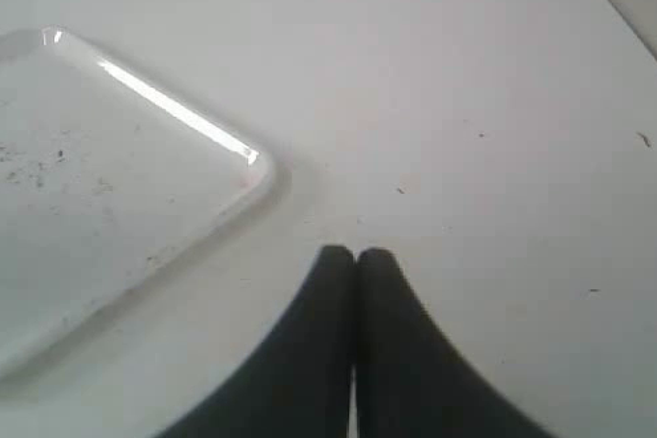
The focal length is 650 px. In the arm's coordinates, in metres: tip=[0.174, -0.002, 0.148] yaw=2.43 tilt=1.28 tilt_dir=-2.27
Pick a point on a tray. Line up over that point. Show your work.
Tray: pixel (78, 177)
Spot straight below the gripper: below the picture
Offset right in the picture ≈ -0.153 m
Offset up in the picture ≈ 0.199 m
Picture right, in the arm's axes = (cos(yaw), sin(yaw)) = (cos(2.43), sin(2.43)) = (-0.757, 0.653)
Picture up, in the arm's axes = (-sin(yaw), cos(yaw)) = (-0.653, -0.757)
Move = offset right × picture right + offset up × picture up = -0.153 × (-0.757, 0.653) + 0.199 × (-0.653, -0.757) = (-0.014, -0.251) m
New position = tip + move = (0.174, -0.002) + (-0.014, -0.251) = (0.160, -0.253) m
Distance to move = √((-0.014)² + (-0.251)²) = 0.251 m
Lined up before the move (within 0.02 m)? 0.251 ≥ 0.02, so no
